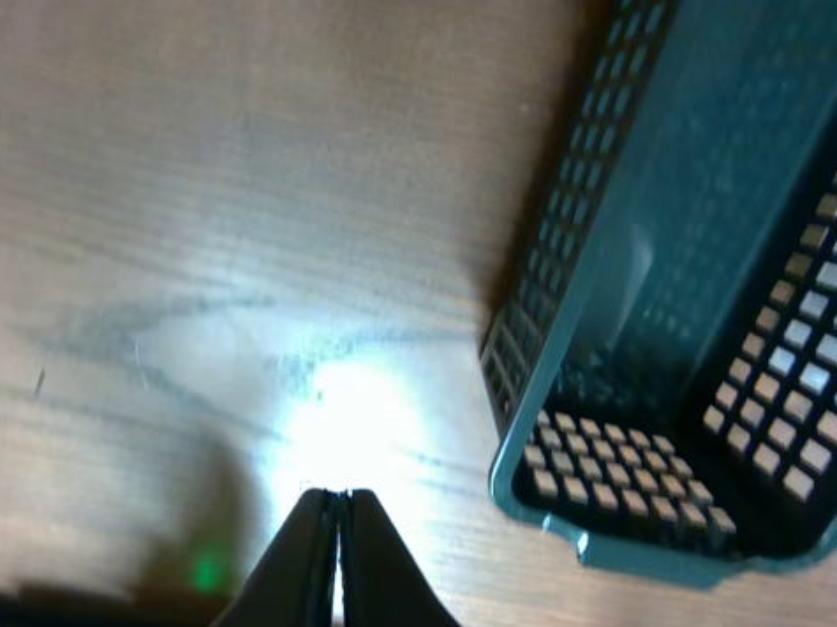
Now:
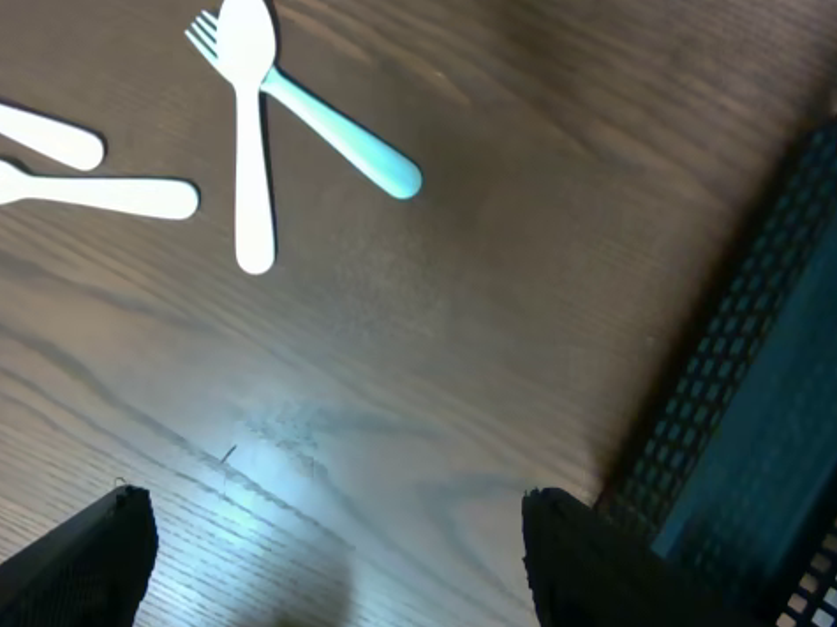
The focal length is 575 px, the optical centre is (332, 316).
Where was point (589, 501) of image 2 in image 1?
[477, 334]
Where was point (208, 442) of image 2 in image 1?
[12, 376]
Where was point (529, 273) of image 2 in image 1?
[340, 52]
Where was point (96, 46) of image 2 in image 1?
out of view
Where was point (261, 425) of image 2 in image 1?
[64, 341]
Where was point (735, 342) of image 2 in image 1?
[621, 92]
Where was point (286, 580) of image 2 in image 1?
[158, 495]
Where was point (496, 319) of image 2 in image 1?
[310, 132]
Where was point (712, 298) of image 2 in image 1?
[604, 23]
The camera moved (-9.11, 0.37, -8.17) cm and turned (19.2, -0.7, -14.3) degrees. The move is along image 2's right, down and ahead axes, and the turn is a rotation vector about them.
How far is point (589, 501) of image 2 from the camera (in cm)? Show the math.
Match in image 1: (477, 334)
Lens distortion: small
Corrected for the turn = (477, 334) rotated by (-19.2, 0.7, 14.3) degrees = (461, 576)
Disparity in x = 461 - 589 = -128 px
Pixels from centre = 461 - 332 = 129 px
Depth = (focal length · move right - pixels from centre · move ahead) / disparity = (575 · (-9.11) - 129 · (-8.17)) / (-128) = (-5238.25 - (-1053.93)) / (-128) = -4184.32 / (-128) = 32.7 cm
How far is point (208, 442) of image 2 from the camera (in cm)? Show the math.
Match in image 1: (12, 376)
Lens distortion: small
Corrected for the turn = (12, 376) rotated by (-19.2, 0.7, 14.3) degrees = (-31, 492)
Disparity in x = -31 - 208 = -239 px
Pixels from centre = -31 - 332 = -363 px
Depth = (focal length · move right - pixels from centre · move ahead) / disparity = (575 · (-9.11) - (-363) · (-8.17)) / (-239) = (-5238.25 - 2965.71) / (-239) = -8203.96 / (-239) = 34.3 cm
